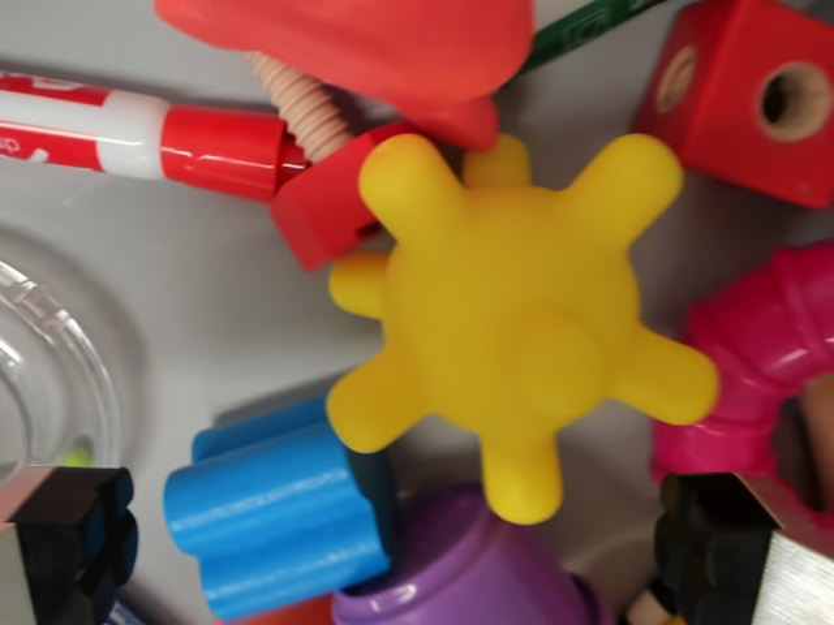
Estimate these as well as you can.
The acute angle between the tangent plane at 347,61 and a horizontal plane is 76 deg.
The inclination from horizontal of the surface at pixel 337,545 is 10 deg.
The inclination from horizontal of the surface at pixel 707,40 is 88 deg.
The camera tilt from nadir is 16 deg.
